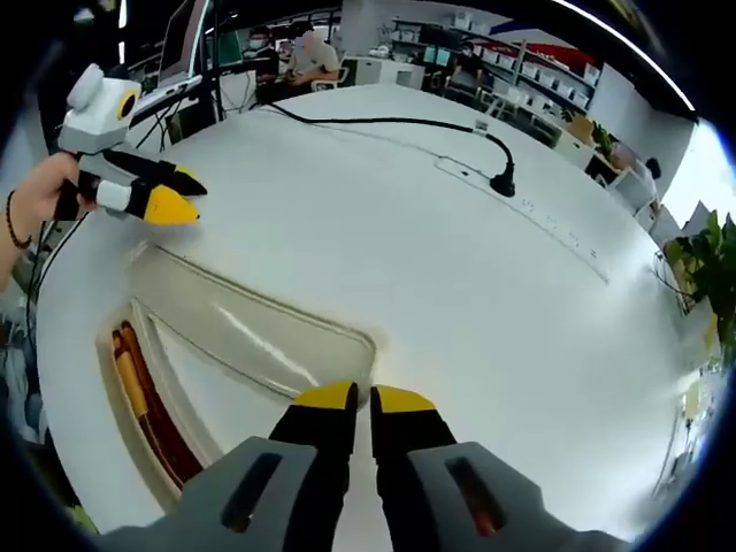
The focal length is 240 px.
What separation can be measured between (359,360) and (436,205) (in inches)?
6.62

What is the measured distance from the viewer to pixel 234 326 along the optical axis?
13.6 centimetres

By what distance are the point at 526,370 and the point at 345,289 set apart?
0.460 feet

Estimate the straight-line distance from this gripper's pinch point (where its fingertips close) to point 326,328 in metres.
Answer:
0.04

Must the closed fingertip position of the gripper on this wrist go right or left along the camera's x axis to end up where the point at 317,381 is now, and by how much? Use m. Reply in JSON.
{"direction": "left", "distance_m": 0.038}

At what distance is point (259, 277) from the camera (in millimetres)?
159

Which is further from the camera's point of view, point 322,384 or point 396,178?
point 396,178

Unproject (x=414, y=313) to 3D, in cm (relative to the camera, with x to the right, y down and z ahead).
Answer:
(3.2, 2.5, 15.3)

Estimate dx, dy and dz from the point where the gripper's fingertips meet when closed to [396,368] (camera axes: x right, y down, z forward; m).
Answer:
(0.006, -0.002, 0.003)

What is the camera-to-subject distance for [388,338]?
142mm

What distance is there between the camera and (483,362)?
0.14m

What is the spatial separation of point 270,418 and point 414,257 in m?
0.15

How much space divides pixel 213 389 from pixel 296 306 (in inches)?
2.98

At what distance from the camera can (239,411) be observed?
0.11 meters

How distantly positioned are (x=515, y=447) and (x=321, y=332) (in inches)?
5.75

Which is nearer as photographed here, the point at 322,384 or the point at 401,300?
the point at 322,384

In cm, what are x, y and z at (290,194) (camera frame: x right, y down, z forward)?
(-7.2, -7.7, 21.7)

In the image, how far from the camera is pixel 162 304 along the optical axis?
0.14m

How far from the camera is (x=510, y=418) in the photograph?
11.2 cm

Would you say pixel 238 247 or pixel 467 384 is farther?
pixel 238 247

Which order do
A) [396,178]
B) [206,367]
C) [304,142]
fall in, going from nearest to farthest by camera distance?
[206,367], [396,178], [304,142]

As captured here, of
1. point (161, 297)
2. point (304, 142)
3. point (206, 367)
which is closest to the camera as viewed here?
point (206, 367)

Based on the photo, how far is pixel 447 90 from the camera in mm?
2706

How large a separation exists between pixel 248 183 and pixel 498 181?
0.30 m

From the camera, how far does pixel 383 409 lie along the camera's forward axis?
0.266 feet

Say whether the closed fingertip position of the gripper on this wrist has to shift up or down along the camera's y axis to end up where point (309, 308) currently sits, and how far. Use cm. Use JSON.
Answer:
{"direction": "up", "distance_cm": 3.4}

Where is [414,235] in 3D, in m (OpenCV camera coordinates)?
(0.041, -0.033, 0.197)
